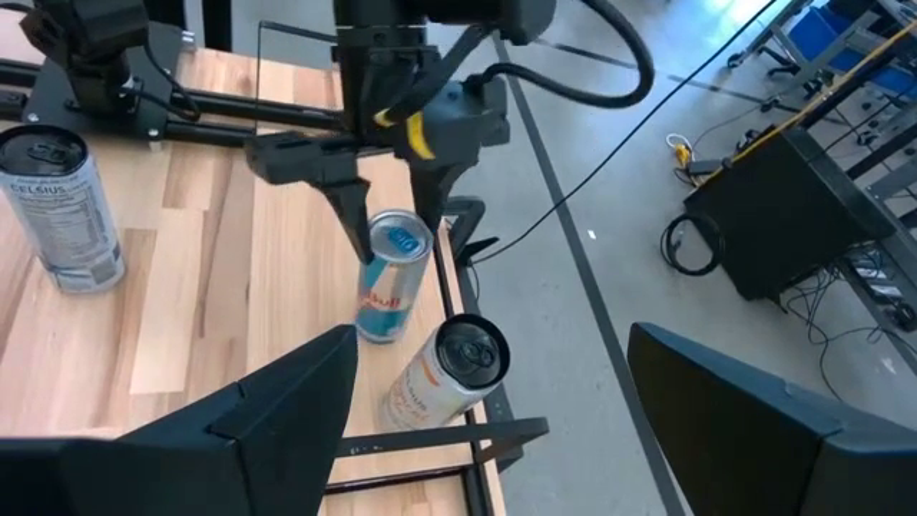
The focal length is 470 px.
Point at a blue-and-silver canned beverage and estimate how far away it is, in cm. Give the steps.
Pixel: (389, 280)
Endpoints: (362, 270), (422, 283)
Apparent size = √((422 − 362)² + (283 − 270)²) = 61 px
True size ≈ 4.8 cm
Depth = focal length × true size ÷ apparent size = 470 × 4.8 ÷ 61 = 37.0 cm
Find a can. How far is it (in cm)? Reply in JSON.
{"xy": [58, 208], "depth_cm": 33.8}
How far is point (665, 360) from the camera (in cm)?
9.1
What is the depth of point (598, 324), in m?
1.774
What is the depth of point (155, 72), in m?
0.562
